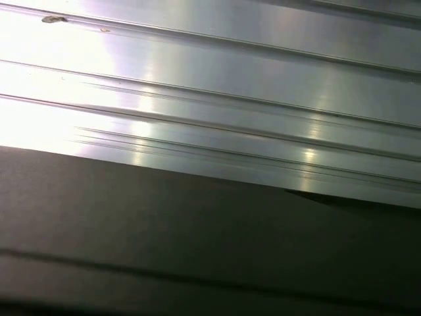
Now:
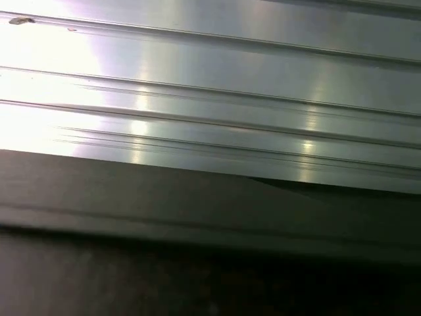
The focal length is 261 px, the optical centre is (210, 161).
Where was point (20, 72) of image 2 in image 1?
[49, 71]
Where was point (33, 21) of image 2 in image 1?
[66, 20]
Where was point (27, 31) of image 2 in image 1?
[58, 29]
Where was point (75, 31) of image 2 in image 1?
[107, 31]
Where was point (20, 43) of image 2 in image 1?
[51, 41]
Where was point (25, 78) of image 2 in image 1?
[54, 77]
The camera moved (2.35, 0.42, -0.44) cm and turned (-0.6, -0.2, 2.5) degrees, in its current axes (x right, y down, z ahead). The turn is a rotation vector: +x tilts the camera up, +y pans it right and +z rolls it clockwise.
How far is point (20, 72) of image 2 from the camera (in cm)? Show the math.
Same point in image 1: (49, 71)
Lens distortion: small
Without the rotation = (49, 71) rotated by (0.6, 0.2, -2.5) degrees = (46, 75)
Disparity in x = 46 - 20 = 26 px
Pixels from centre = 46 - 210 = -164 px
Depth = (focal length · move right - pixels from centre · move ahead) / disparity = (261 · 2.35 - (-164) · (-0.44)) / 26 = (613.35 - 72.16) / 26 = 541.19 / 26 = 20.8 cm
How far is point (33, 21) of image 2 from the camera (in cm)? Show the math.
Same point in image 1: (66, 20)
Lens distortion: small
Without the rotation = (66, 20) rotated by (0.6, 0.2, -2.5) degrees = (60, 23)
Disparity in x = 60 - 33 = 27 px
Pixels from centre = 60 - 210 = -150 px
Depth = (focal length · move right - pixels from centre · move ahead) / disparity = (261 · 2.35 - (-150) · (-0.44)) / 27 = (613.35 - 66) / 27 = 547.35 / 27 = 20.3 cm
